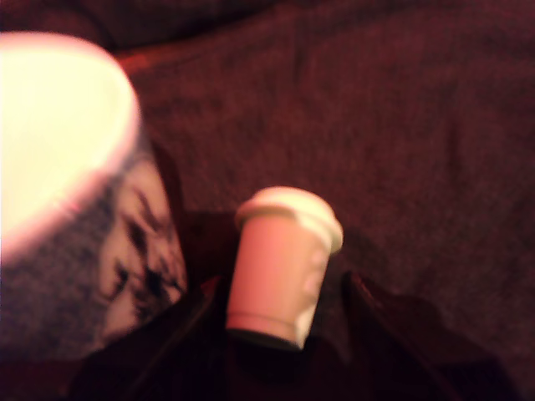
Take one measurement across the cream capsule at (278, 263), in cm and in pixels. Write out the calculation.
Real size: about 2.8 cm
Opposite edges: (238, 250), (322, 278)
Size in pixels = sqrt((322 - 238)^2 + (278 - 250)^2) = 89 px
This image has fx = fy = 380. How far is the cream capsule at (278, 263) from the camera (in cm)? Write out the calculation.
Depth = focal length * real size / size in pixels = 380 * 2.8 / 89 = 12.0 cm
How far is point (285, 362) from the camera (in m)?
0.117
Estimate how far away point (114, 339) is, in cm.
8.6
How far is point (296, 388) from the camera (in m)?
0.112
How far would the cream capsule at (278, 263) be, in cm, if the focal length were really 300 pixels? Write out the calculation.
Depth = focal length * real size / size in pixels = 300 * 2.8 / 89 = 9.4 cm
